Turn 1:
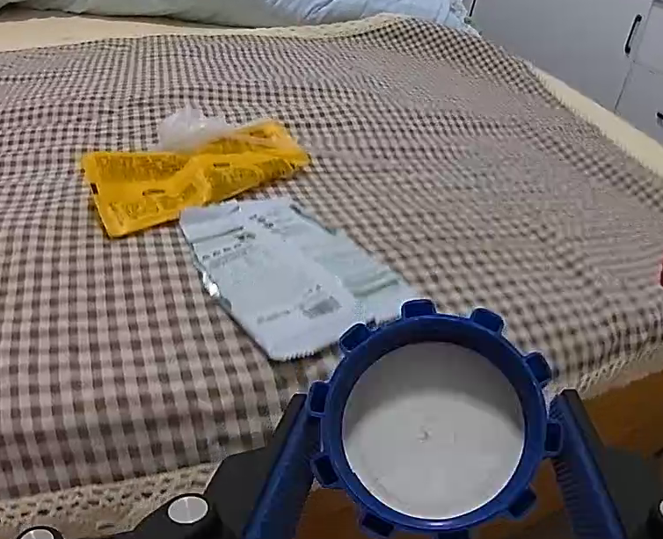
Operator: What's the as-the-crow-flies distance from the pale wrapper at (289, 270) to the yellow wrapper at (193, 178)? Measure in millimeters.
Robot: About 133 mm.
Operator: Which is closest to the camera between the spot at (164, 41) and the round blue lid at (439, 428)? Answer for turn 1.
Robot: The round blue lid at (439, 428).
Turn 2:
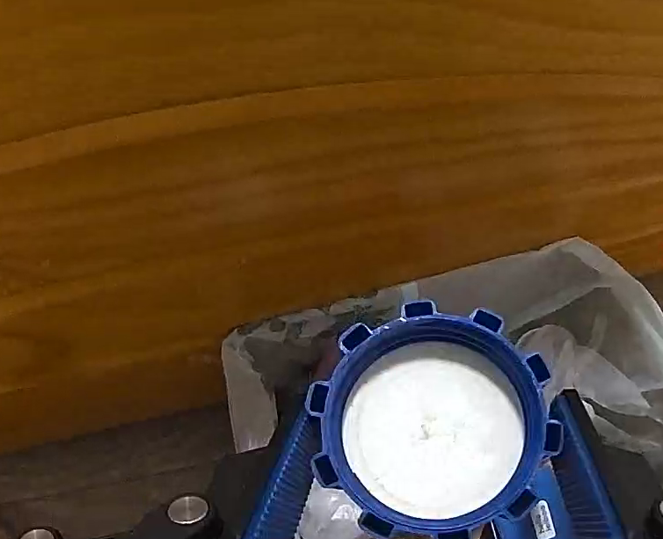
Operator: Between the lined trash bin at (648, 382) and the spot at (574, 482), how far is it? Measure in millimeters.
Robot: About 274 mm.
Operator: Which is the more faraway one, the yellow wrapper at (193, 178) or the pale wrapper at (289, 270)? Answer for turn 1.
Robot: The yellow wrapper.
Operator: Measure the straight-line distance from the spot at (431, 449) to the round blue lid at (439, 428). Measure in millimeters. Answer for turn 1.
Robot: About 5 mm.
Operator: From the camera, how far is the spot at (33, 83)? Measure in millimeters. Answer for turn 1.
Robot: About 656 mm.
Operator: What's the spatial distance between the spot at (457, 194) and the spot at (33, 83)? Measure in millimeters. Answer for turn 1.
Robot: About 602 mm.
